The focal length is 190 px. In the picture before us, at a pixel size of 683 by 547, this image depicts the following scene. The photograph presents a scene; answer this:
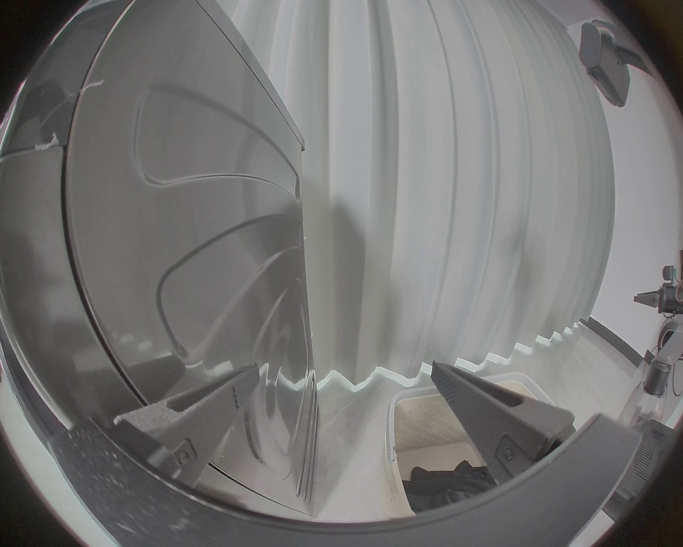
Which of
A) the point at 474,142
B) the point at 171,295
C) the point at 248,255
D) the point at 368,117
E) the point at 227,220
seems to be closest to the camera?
the point at 171,295

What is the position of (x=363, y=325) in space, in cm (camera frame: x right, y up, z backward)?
(7.4, -17.2, -59.3)

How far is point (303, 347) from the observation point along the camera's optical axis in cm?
34.0

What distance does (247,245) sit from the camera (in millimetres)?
136

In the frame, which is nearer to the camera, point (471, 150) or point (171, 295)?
point (171, 295)

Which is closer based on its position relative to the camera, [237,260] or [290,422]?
[237,260]

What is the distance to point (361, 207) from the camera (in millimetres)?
482

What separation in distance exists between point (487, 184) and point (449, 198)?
6.75 inches

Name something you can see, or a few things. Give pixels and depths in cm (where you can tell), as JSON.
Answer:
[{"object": "basket", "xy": [419, 424], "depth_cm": 36.0}, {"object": "dark clothes", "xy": [448, 481]}]

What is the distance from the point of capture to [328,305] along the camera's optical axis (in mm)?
636

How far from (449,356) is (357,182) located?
749mm

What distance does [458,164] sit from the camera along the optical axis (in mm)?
500

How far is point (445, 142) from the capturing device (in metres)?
0.42

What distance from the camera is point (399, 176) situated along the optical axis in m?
0.53

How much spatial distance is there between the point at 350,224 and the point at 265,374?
0.44 metres

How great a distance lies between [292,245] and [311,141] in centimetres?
35.6

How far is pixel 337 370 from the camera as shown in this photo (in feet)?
2.42

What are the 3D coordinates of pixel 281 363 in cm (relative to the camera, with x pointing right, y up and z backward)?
(-7.2, -10.9, -20.5)
